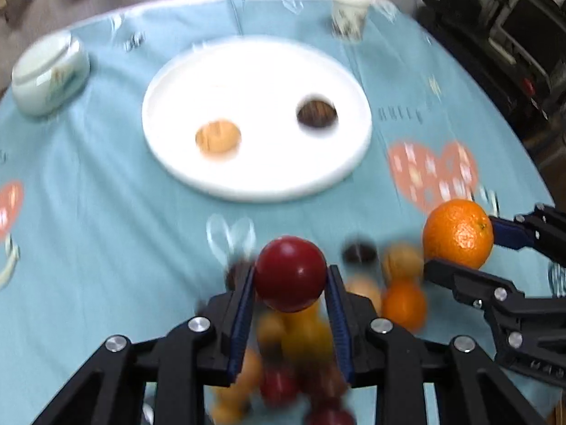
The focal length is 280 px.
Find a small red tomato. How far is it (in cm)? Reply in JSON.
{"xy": [290, 274], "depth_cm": 10.6}
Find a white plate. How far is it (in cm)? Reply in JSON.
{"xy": [254, 83], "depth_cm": 33.9}
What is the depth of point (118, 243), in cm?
22.1
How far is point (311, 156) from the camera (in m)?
0.291
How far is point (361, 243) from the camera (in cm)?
23.8
